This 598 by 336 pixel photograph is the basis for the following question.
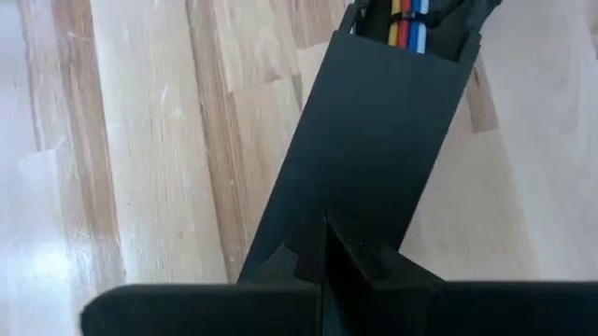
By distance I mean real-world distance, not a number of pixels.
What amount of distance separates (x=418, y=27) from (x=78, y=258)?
20.7cm

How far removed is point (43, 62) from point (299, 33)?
6.42 inches

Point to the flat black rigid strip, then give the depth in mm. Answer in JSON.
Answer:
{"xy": [368, 148], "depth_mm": 102}

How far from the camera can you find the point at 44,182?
0.583ft

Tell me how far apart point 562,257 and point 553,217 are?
0.017 meters

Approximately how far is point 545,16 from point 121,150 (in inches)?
8.65

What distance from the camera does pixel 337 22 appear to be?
155 millimetres

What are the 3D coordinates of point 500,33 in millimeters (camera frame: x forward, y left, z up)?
(137, -93, 63)

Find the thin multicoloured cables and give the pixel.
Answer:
[405, 21]

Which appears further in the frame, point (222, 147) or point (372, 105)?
point (222, 147)

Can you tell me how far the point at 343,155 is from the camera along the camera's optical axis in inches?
4.06

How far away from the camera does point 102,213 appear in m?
0.168

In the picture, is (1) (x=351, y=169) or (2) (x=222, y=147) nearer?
(1) (x=351, y=169)

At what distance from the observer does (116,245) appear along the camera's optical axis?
0.166m

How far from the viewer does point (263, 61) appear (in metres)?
0.162

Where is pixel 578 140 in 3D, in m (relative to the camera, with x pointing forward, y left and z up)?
(0.127, -0.120, 0.012)

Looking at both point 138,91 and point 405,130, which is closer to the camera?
point 405,130

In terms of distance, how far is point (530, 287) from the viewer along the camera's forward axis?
3.5 centimetres

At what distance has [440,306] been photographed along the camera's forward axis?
0.036m
